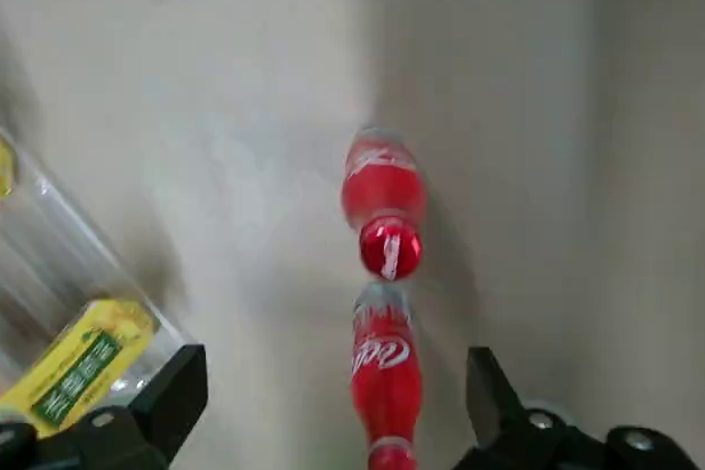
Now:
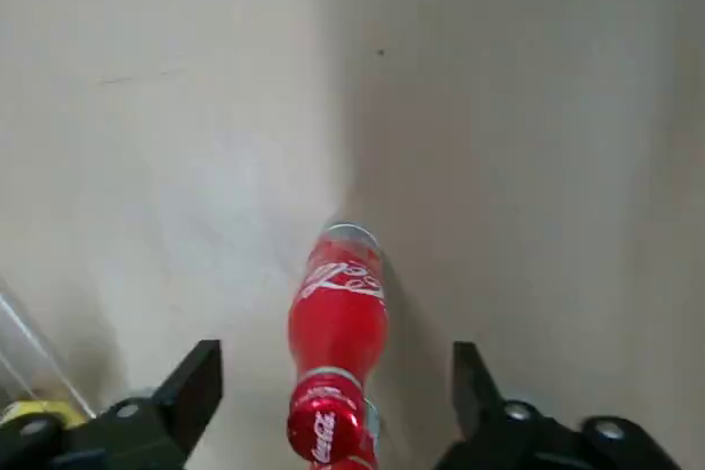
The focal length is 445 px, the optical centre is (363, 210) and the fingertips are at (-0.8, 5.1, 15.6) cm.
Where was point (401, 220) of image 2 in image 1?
[426, 123]
